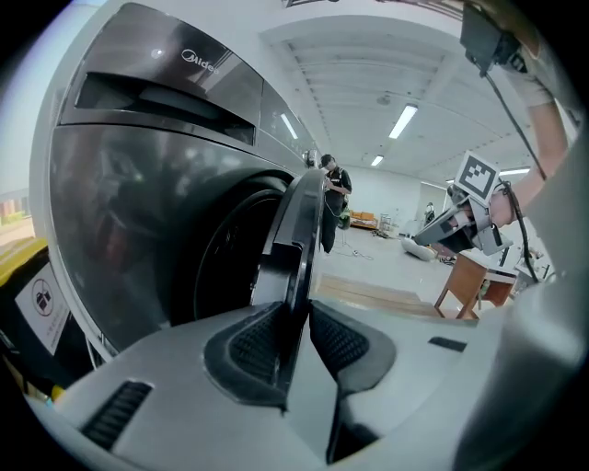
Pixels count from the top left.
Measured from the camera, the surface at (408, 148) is 2.788 metres away.
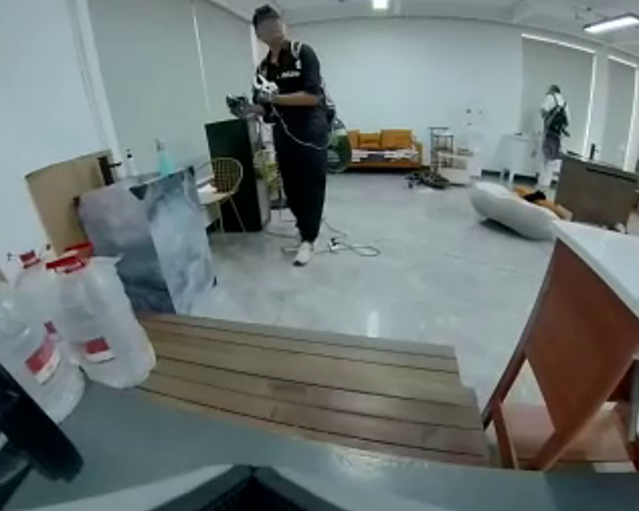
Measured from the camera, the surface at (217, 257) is 2.399 metres away.
